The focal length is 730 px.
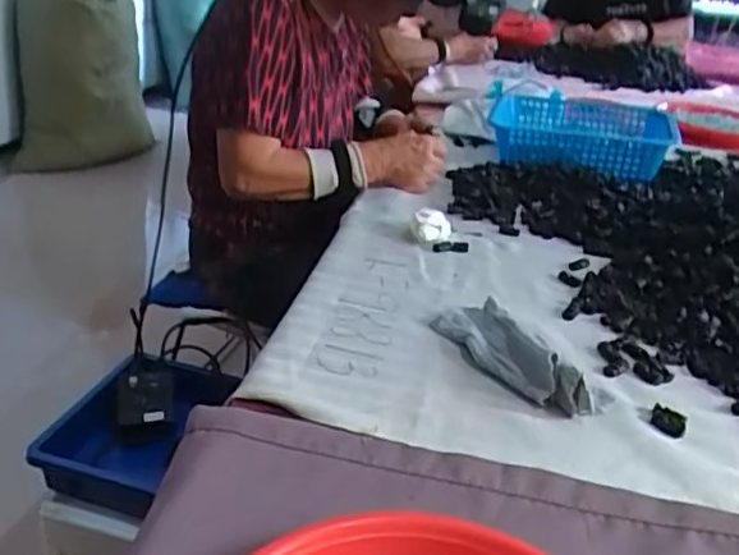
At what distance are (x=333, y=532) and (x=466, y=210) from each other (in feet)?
2.222

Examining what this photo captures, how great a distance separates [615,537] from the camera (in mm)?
495

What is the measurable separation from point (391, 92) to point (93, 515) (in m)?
1.311

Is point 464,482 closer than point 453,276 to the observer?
Yes

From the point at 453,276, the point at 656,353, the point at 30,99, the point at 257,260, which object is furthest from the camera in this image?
the point at 30,99

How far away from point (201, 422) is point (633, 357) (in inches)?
16.08

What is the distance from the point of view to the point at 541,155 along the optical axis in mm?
1225

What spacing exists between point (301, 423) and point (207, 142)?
22.68 inches

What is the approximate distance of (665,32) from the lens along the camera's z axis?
2.488 m

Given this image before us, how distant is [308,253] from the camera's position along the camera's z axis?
1.122 metres

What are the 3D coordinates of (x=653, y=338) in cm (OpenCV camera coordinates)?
(28.3, 6.0, 72.5)

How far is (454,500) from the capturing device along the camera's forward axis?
0.515 metres

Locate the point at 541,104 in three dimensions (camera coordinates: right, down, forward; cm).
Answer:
(32.5, -32.8, 137.8)

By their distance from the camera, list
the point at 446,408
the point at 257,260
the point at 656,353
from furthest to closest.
the point at 257,260 > the point at 656,353 > the point at 446,408

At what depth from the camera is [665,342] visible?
72.1 cm

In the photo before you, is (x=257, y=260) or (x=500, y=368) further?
(x=257, y=260)

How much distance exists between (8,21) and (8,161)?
0.431 m

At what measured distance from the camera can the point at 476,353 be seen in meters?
0.674

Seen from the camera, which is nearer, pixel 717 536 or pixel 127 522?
pixel 717 536

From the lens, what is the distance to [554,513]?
0.505 metres

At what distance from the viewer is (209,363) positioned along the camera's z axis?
1.120 metres

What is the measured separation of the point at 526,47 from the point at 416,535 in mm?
2090

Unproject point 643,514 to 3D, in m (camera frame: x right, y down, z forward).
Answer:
(0.191, 0.166, 0.508)
